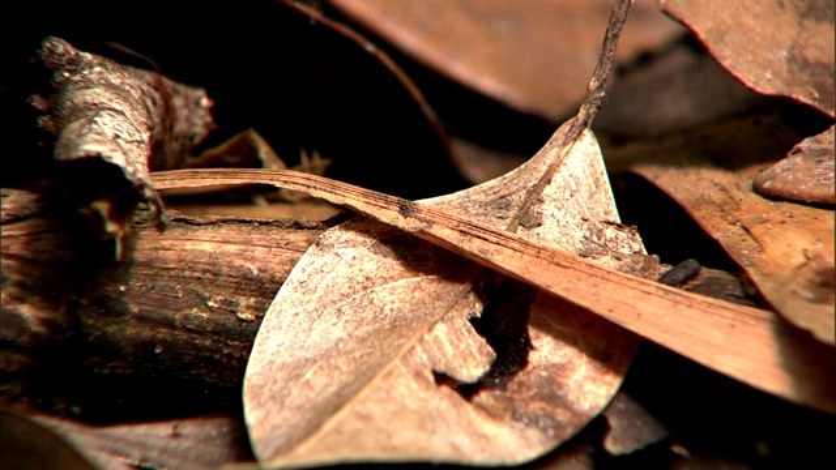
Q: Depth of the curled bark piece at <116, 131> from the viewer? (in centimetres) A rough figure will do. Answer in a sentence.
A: Relative to the camera, the curled bark piece at <116, 131> sits at a depth of 10 cm.
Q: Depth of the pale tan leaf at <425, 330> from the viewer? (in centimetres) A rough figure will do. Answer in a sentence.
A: Relative to the camera, the pale tan leaf at <425, 330> sits at a depth of 9 cm.
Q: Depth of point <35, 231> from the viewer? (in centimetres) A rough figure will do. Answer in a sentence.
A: Relative to the camera, point <35, 231> sits at a depth of 10 cm.
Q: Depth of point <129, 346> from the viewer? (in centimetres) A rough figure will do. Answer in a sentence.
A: Relative to the camera, point <129, 346> sits at a depth of 10 cm.
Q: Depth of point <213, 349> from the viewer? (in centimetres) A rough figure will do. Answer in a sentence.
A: Relative to the camera, point <213, 349> sits at a depth of 10 cm.
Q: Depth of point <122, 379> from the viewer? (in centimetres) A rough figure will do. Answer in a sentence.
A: Relative to the camera, point <122, 379> sits at a depth of 10 cm.
